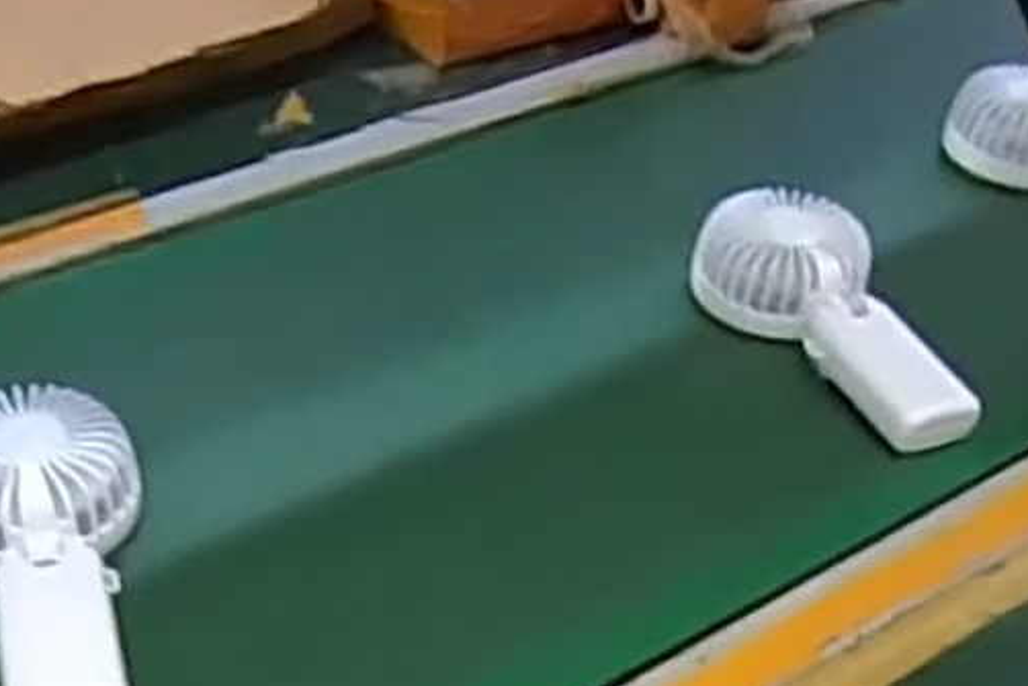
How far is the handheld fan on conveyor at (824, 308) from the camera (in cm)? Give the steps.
Edges: (708, 213), (982, 415)
True span ≈ 17.0 cm
Apparent span = √((982 − 708)² + (415 − 213)²) = 340 px
Focal length ≈ 1480 px
Distance from the camera = focal length × true span ÷ apparent span = 1480 × 17.0 ÷ 340 = 74.0 cm
